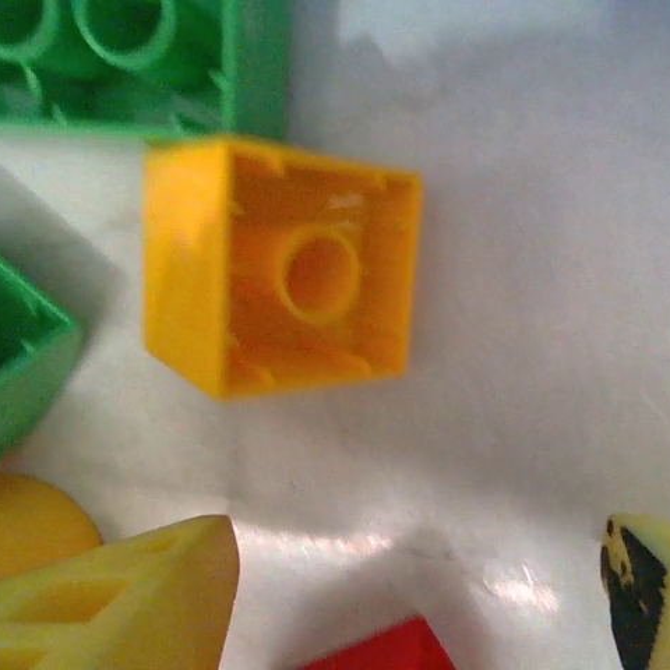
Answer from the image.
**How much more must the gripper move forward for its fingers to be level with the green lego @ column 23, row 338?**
1.4 cm

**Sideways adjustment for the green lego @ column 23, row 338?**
left: 6.7 cm

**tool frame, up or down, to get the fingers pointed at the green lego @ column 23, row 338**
up

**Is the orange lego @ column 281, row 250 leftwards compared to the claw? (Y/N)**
Y

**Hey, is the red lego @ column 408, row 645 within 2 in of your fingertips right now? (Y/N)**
Y

